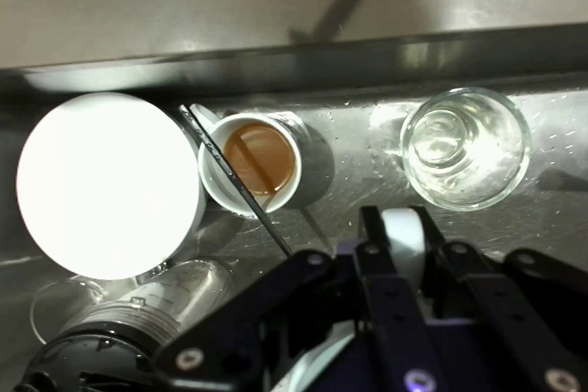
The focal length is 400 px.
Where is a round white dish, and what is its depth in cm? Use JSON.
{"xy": [108, 185], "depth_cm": 34.6}
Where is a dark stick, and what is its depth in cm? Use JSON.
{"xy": [228, 170], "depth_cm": 33.5}
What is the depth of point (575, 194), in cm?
40.1
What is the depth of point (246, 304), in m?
0.100
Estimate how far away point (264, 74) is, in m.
0.281
